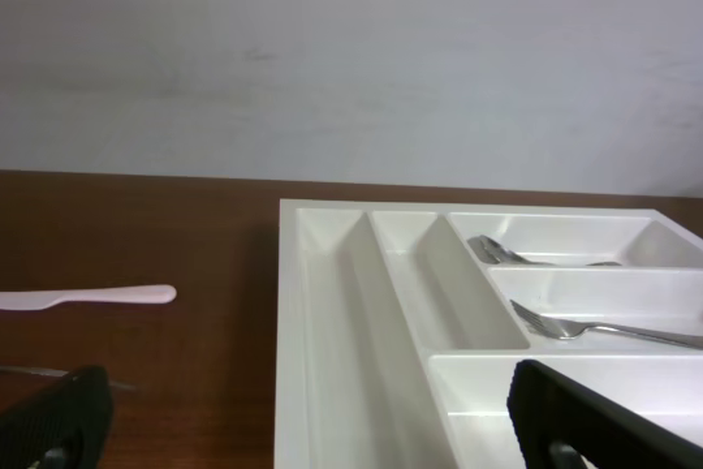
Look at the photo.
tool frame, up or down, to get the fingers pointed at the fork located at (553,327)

down

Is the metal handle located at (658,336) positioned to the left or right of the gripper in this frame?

right

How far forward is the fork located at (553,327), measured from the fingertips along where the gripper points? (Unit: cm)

22.5 cm

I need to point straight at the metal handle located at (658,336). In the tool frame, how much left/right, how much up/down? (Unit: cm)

right by 30.5 cm, then down by 17.1 cm

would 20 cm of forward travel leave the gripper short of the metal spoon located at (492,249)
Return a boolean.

true

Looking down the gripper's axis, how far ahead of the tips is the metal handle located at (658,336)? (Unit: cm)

22.2 cm

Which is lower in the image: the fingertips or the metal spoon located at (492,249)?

the fingertips

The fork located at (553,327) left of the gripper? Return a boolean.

false

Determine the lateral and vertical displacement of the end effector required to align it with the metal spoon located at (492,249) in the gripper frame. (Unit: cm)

right by 19.1 cm, then down by 13.9 cm

